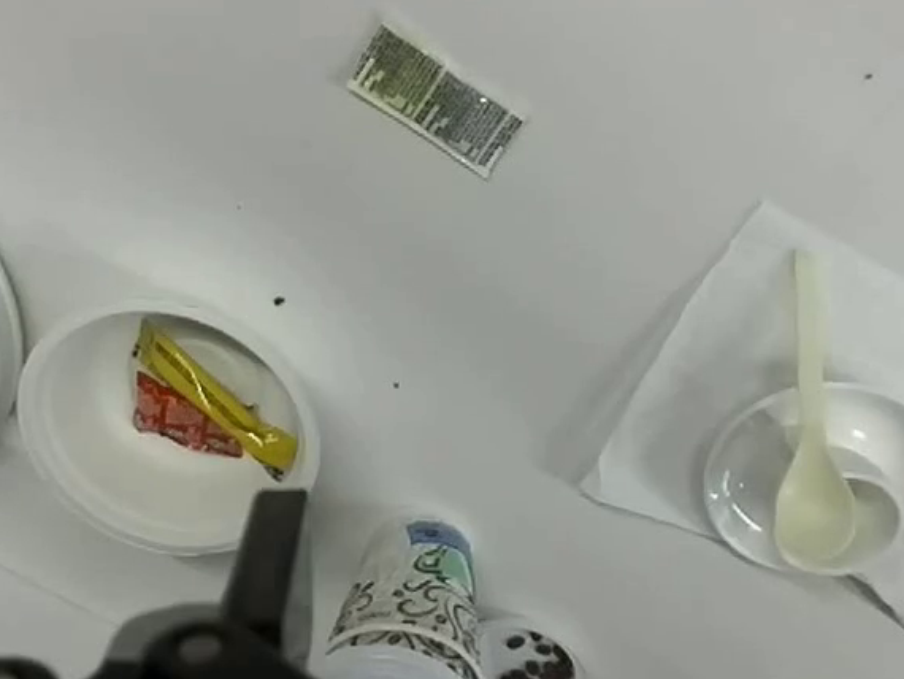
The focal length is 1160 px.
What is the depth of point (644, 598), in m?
0.67
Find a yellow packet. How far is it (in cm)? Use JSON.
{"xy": [270, 444], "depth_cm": 59.4}
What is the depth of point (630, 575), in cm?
66.5
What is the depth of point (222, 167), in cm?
56.8
